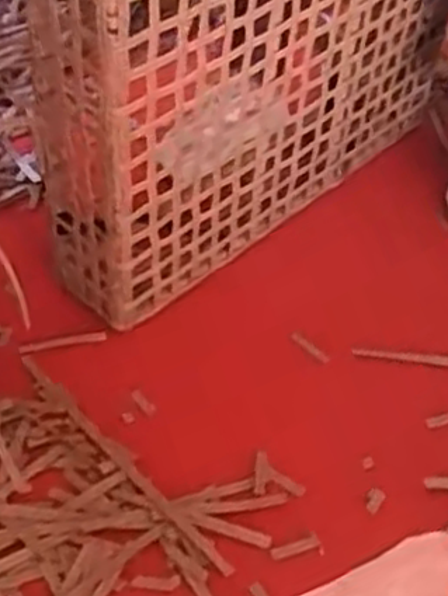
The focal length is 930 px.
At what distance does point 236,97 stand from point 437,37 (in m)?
0.432

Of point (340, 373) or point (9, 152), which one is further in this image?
point (9, 152)

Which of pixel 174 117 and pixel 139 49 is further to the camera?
pixel 174 117

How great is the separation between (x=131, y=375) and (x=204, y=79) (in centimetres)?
36.1

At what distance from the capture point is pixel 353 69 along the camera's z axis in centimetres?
116.0

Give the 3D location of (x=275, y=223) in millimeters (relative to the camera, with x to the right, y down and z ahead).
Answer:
(70, -100, 1236)

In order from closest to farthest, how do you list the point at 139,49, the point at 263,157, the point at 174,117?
the point at 139,49 → the point at 174,117 → the point at 263,157

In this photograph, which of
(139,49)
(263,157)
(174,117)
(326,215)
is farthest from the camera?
(326,215)

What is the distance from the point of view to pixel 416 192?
1.285 metres

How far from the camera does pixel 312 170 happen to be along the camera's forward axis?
122.9 cm

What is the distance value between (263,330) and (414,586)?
0.871 metres

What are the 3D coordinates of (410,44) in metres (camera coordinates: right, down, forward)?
(0.256, -0.349, 1.245)

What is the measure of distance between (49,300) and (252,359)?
0.859 feet

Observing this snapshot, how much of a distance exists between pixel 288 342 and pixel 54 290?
0.979 ft

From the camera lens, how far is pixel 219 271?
1.198 meters

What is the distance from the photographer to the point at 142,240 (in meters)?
1.036

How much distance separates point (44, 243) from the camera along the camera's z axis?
47.08 inches

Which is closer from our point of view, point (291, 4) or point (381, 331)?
point (291, 4)

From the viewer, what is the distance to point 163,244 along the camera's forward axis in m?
1.070

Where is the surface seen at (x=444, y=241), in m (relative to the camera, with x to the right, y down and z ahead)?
(0.300, -0.076, 1.247)

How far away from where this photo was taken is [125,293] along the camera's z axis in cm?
108.9

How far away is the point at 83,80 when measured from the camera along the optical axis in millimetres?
867

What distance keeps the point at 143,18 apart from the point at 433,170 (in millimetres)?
625
